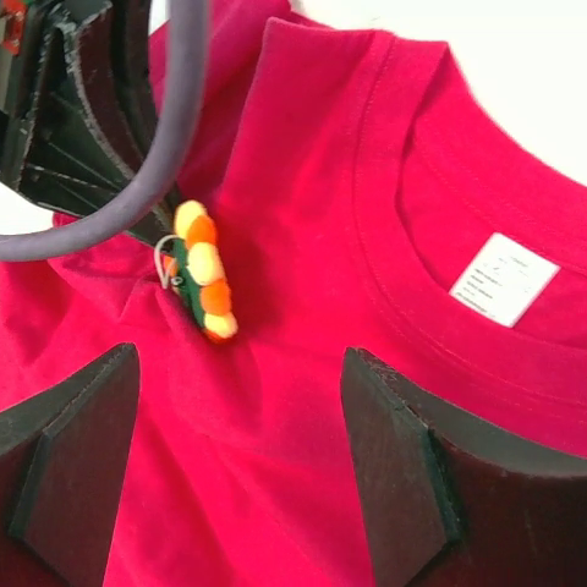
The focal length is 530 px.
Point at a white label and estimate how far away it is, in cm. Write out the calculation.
Position in the image: (506, 275)
Endpoints: (479, 313), (526, 250)
Apparent span = √((526 − 479)² + (313 − 250)²) = 79 px
Real span ≈ 2.8 cm
Depth = focal length × real span ÷ apparent span = 530 × 2.8 ÷ 79 = 18.8 cm
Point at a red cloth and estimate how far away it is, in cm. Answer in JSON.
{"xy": [358, 176], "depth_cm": 22.9}
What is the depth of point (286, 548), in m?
0.230
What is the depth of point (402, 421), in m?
0.091
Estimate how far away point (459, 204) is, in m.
0.206
